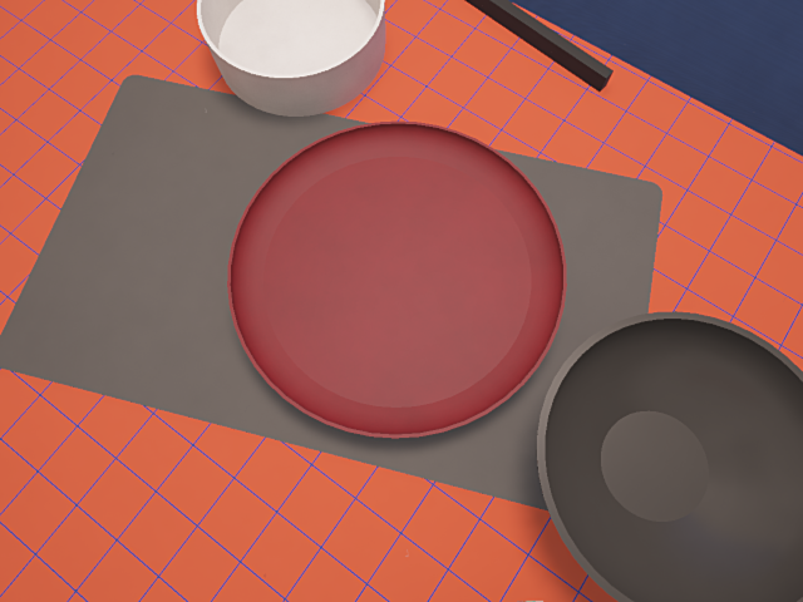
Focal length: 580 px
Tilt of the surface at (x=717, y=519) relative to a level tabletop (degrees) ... 35
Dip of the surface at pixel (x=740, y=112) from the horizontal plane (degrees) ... 90
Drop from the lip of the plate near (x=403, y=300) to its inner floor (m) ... 0.014
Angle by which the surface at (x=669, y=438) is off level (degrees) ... 0
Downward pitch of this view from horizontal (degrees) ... 72
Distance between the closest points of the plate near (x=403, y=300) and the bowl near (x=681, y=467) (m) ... 0.022
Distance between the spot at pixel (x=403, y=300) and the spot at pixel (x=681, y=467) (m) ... 0.199
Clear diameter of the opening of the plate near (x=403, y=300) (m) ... 0.216
